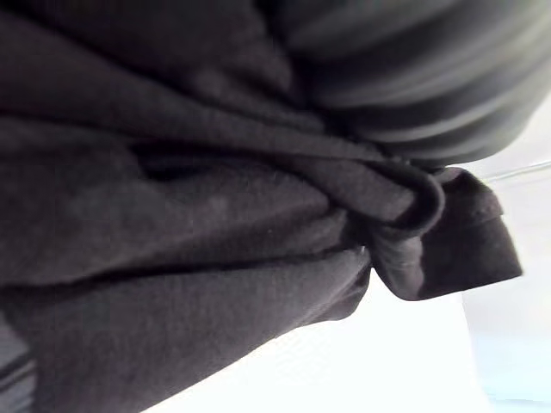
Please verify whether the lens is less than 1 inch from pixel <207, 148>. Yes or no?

no

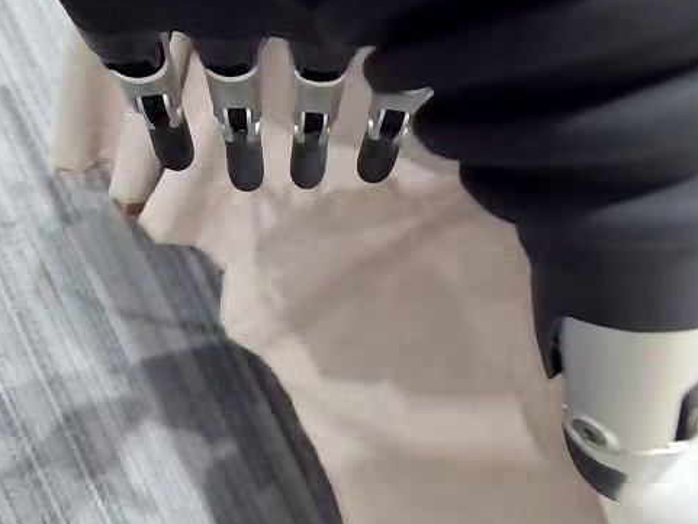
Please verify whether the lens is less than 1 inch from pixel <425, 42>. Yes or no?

no

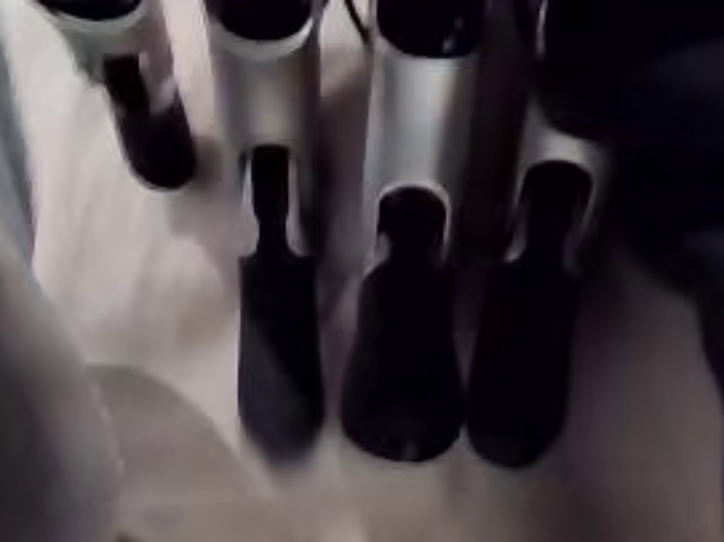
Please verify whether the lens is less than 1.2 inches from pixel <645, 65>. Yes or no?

no

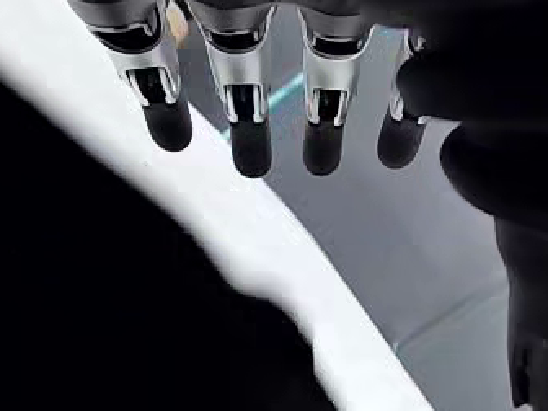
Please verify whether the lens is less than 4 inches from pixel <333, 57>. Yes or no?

no

